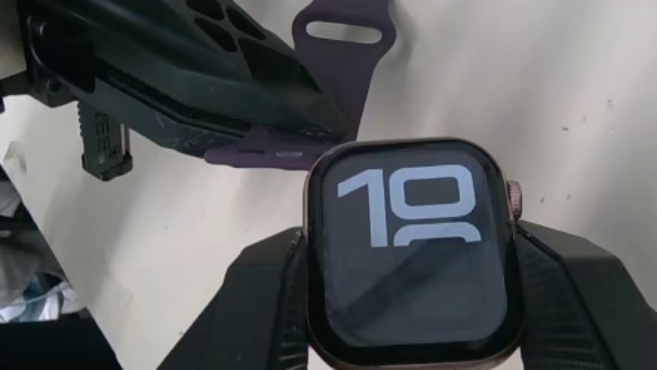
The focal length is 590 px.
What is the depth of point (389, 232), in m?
0.093
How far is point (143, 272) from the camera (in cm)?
25.8
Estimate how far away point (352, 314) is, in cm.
8.6
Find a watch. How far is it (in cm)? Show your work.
Pixel: (414, 259)
Endpoints: (309, 261), (517, 253)
Size in pixels = sqrt((517 - 309)^2 + (261 - 253)^2) = 208 px
Real size ≈ 3.2 cm
Depth = focal length * real size / size in pixels = 590 * 3.2 / 208 = 9.1 cm
